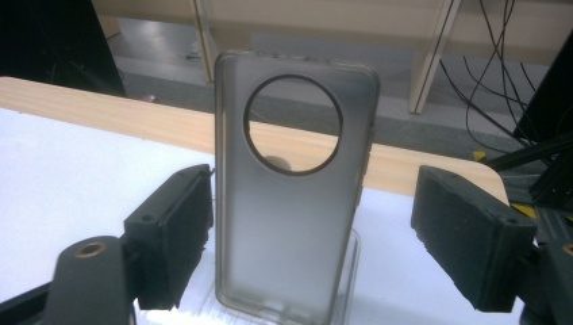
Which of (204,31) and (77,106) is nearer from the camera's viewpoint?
(77,106)

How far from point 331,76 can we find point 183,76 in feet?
6.248

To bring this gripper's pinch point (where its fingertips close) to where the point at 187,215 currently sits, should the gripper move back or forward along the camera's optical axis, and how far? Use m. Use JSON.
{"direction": "back", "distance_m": 0.035}

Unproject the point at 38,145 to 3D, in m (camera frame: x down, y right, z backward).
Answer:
(-0.020, -0.291, -0.342)

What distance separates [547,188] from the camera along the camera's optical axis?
1.032m

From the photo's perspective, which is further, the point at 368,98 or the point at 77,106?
the point at 77,106

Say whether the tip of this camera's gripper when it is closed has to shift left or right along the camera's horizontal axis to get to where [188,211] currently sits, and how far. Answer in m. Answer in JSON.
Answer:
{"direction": "left", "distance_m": 0.035}

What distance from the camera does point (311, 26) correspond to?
142.2 cm

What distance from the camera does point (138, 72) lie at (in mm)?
1902

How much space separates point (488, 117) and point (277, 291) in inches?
66.45

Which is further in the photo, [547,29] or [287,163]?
[547,29]

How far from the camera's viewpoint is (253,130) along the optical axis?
38.5 cm

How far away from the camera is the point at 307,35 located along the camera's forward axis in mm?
1461

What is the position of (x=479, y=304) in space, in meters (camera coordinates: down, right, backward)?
(0.034, 0.046, -0.070)

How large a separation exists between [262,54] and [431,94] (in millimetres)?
1778

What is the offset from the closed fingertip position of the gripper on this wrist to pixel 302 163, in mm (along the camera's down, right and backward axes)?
(-6, 9, -220)

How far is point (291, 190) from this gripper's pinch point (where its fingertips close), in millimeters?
51

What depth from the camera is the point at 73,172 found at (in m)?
0.309

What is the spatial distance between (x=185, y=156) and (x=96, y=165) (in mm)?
95

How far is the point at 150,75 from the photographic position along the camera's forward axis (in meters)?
1.869

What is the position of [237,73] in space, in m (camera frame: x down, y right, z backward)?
(-0.044, -0.024, -0.146)

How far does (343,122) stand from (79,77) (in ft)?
5.239

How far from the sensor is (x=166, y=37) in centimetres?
230.7

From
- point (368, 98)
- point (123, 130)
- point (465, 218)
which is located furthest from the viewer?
point (123, 130)

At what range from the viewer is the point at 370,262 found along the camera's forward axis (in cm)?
23.1

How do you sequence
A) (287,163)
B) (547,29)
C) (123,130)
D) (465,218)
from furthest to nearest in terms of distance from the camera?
(547,29) > (123,130) > (287,163) > (465,218)

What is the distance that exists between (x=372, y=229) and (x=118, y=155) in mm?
281
